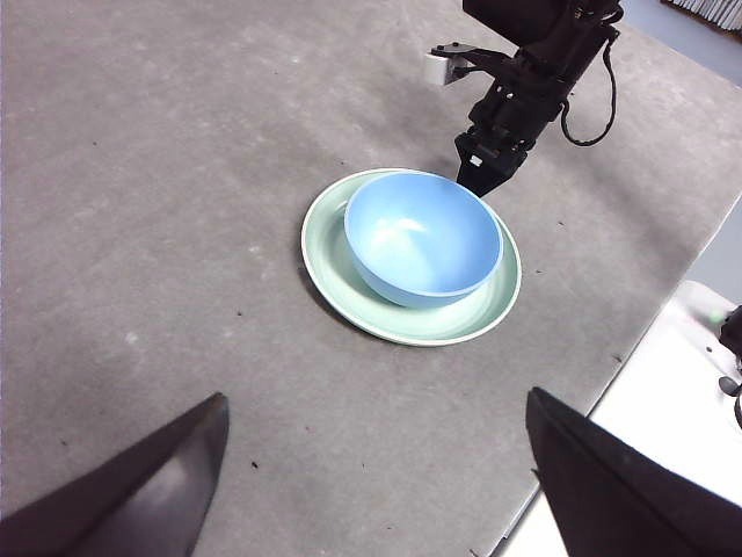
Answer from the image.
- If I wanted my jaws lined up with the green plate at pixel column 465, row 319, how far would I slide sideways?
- Right by 7.5 cm
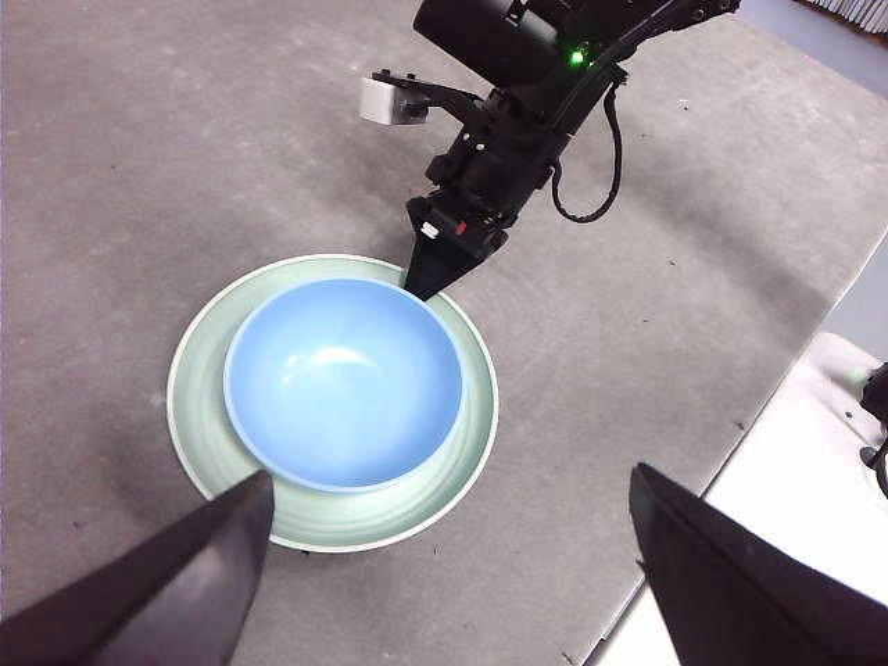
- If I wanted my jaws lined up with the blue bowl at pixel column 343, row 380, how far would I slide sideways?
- Left by 7.5 cm
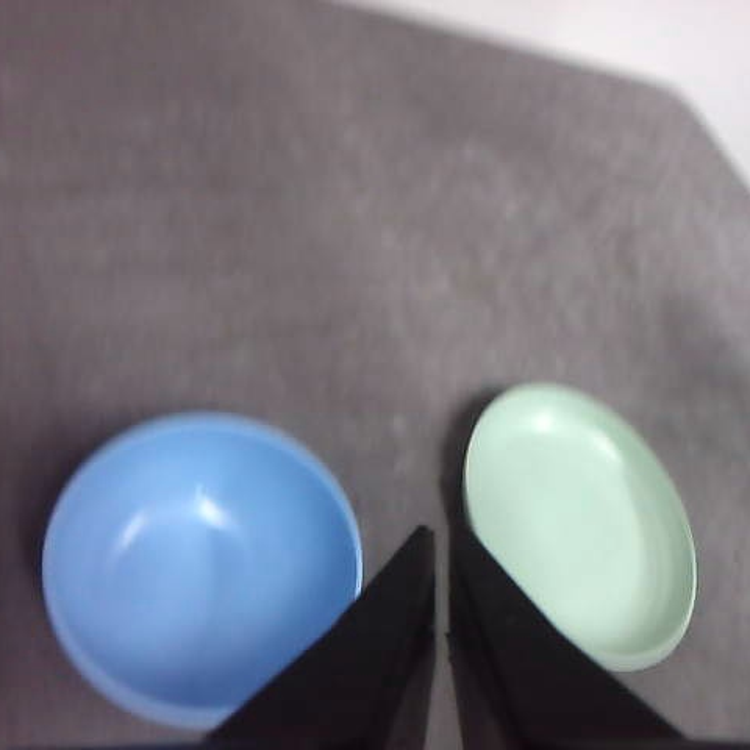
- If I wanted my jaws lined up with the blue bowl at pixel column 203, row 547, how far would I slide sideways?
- Left by 12.3 cm
